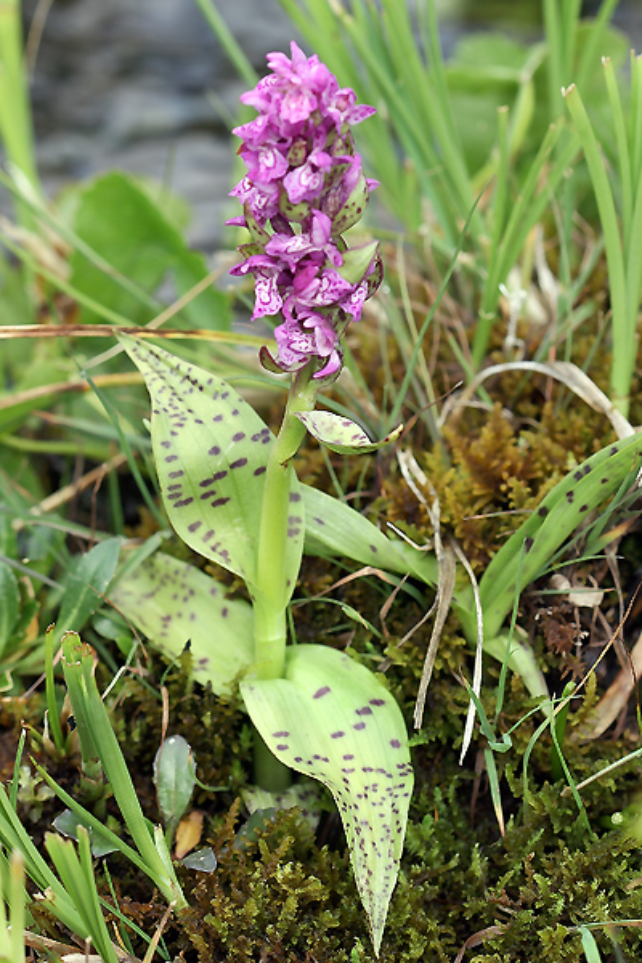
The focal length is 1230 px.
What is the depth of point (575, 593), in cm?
24.5
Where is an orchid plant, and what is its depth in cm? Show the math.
Position in the image: (267, 487)
Edge pixels: (273, 56), (376, 949)
Size in pixels = √((376 - 273)² + (949 - 56)²) = 899 px
Actual size ≈ 16.0 cm
Distance from the camera = focal length × actual size / size in pixels = 1230 × 16.0 / 899 = 21.9 cm
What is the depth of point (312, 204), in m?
0.20
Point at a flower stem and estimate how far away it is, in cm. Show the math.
Position in the image: (276, 532)
Edge pixels: (264, 676), (299, 371)
Size in pixels = √((299 - 264)² + (676 - 371)²) = 307 px
Actual size ≈ 5.6 cm
Distance from the camera = focal length × actual size / size in pixels = 1230 × 5.6 / 307 = 22.4 cm
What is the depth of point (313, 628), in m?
0.26
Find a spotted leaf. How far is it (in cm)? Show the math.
Position in the image: (344, 758)
Edge pixels: (296, 646), (379, 944)
Size in pixels = √((379 - 296)² + (944 - 646)²) = 309 px
Actual size ≈ 5.5 cm
Distance from the camera = focal length × actual size / size in pixels = 1230 × 5.5 / 309 = 21.9 cm
